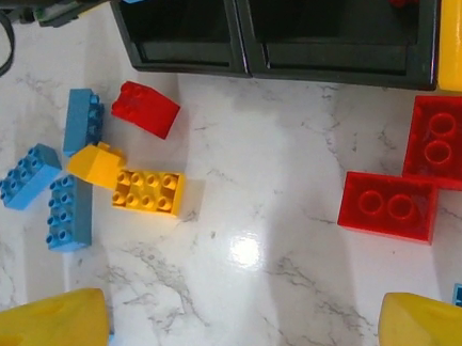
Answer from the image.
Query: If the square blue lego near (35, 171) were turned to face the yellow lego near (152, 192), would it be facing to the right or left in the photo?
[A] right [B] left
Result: A
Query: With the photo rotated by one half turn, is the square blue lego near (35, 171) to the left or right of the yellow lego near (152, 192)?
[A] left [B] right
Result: B
